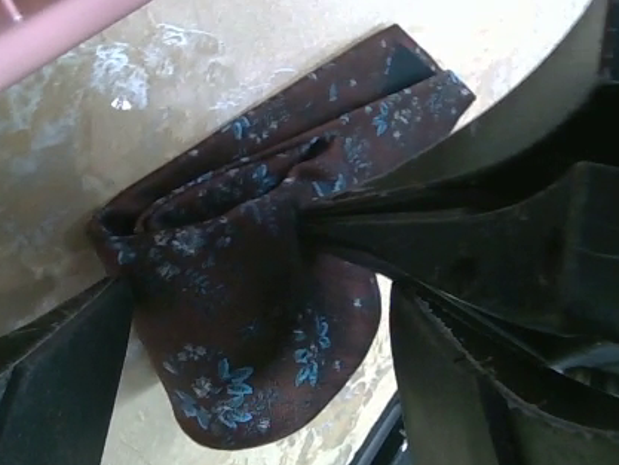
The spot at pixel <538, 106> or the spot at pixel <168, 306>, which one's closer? the spot at pixel <538, 106>
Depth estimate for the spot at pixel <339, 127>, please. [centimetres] around 22 cm
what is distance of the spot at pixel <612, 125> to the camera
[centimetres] around 10 cm
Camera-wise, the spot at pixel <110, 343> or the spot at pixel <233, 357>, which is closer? the spot at pixel <110, 343>
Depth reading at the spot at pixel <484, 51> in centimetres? around 33 cm
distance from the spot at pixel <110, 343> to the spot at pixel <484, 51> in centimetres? around 28 cm
